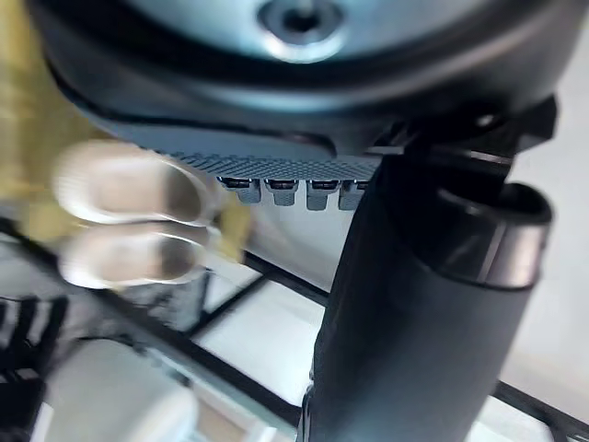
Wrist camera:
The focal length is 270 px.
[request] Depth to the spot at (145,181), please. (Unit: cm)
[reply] 34.8 cm
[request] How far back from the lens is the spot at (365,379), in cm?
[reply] 5.6 cm
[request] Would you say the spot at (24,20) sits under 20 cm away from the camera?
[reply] no
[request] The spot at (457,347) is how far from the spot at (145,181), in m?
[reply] 0.388 m
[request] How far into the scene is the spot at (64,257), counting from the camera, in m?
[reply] 0.302 m
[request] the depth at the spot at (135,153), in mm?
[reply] 325 mm
